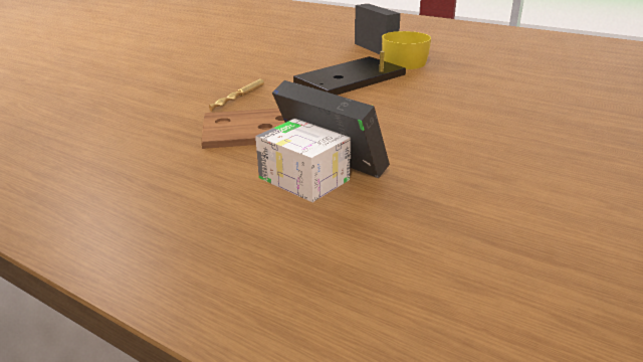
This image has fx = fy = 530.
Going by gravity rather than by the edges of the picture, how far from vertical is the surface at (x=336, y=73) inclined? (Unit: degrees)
88°
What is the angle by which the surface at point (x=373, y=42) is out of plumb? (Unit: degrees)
0°
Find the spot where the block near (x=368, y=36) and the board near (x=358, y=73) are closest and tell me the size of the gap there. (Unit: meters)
0.04m
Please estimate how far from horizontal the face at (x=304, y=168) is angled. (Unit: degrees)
90°
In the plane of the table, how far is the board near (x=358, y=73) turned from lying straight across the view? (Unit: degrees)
38°
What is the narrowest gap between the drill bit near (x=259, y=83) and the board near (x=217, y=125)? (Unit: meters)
0.02m
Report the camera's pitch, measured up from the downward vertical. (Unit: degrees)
60°
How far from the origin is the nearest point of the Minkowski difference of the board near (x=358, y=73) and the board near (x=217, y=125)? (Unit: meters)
0.07m
